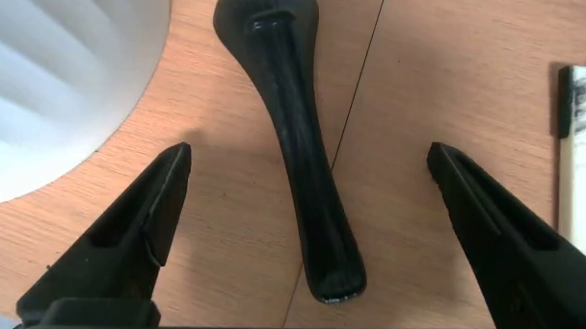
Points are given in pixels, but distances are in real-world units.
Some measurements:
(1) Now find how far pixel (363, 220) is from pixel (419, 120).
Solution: 6.0 cm
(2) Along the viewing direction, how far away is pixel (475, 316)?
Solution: 14.6 cm
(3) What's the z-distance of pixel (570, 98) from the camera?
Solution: 15.2 cm
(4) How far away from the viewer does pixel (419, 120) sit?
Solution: 16.4 cm
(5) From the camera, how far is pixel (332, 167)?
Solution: 15.7 cm
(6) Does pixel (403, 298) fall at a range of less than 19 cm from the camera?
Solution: yes
